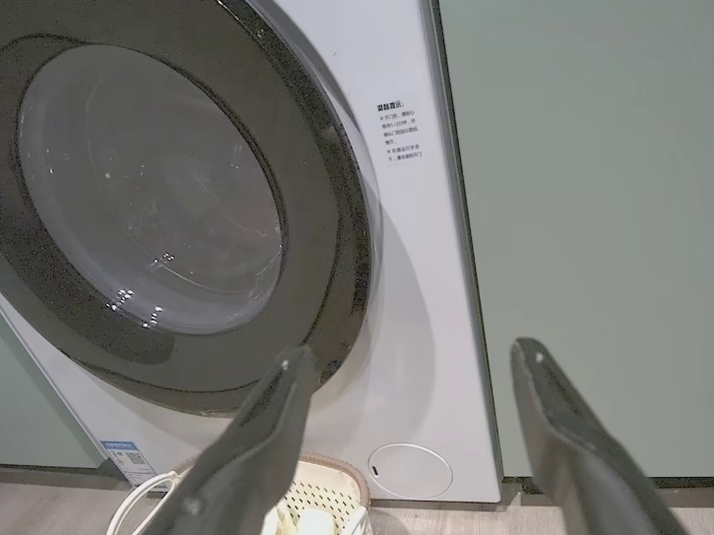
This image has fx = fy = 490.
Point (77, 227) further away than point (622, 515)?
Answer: Yes
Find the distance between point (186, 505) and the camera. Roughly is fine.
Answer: Approximately 65 millimeters
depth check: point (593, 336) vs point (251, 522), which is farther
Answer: Point (593, 336)
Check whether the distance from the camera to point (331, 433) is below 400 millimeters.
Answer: No
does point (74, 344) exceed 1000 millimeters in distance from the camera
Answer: No
